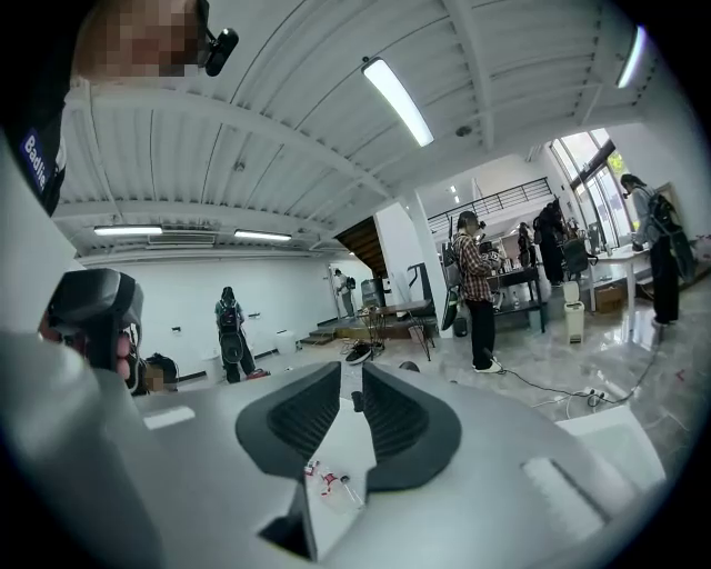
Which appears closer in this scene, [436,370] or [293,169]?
[436,370]

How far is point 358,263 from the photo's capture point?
262.41 inches

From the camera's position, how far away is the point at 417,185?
271.7cm

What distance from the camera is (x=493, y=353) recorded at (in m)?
1.592

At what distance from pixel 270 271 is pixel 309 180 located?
2989 millimetres

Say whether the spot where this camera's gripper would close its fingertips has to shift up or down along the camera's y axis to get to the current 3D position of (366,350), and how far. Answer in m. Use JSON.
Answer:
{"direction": "down", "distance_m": 1.131}

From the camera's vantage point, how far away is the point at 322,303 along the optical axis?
18.524ft

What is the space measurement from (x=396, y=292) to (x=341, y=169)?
8.037 feet

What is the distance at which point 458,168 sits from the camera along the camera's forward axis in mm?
2266

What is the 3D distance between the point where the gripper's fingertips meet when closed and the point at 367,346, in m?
3.008

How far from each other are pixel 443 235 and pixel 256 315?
333.44 inches

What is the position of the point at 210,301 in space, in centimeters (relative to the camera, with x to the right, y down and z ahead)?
(-336.8, 48.0, 323.5)

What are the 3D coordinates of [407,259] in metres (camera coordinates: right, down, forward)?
(1.323, -0.544, 4.065)

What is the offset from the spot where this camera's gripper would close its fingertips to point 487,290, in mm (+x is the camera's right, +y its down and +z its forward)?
(1207, 31, 1180)

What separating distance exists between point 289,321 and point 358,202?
12.012 feet

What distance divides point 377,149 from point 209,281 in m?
4.404

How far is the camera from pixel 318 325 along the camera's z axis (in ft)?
17.461

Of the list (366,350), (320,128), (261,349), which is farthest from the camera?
(261,349)

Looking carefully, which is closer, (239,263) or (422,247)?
(422,247)

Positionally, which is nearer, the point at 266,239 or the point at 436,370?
the point at 436,370

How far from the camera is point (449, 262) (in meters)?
1.468

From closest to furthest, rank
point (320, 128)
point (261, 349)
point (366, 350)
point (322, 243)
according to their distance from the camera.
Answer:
point (320, 128)
point (366, 350)
point (261, 349)
point (322, 243)

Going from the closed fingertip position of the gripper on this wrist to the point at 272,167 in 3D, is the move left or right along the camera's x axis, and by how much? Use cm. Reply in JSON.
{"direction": "left", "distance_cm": 109.7}

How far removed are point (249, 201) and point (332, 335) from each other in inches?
142.95

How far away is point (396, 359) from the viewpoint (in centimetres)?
232.1

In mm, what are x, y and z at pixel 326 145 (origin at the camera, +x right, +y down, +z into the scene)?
(-354, -1725, 1774)

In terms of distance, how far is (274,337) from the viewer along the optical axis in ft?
12.918
